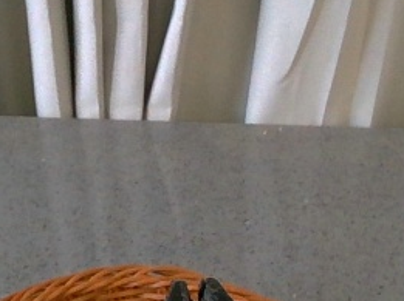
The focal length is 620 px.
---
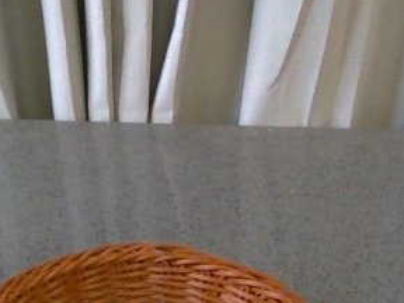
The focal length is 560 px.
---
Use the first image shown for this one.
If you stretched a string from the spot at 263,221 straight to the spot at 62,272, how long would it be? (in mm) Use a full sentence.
The distance of the spot at 263,221 from the spot at 62,272 is about 161 mm.
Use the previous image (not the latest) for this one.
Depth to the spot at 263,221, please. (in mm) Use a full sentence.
The camera sees the spot at 263,221 at a depth of 488 mm.
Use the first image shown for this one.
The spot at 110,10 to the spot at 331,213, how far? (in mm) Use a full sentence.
As the crow flies, the spot at 110,10 to the spot at 331,213 is 258 mm.
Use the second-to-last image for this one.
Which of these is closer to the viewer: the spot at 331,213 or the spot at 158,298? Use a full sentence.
Looking at the spot at 331,213 and the spot at 158,298, the camera sits closer to the spot at 158,298.
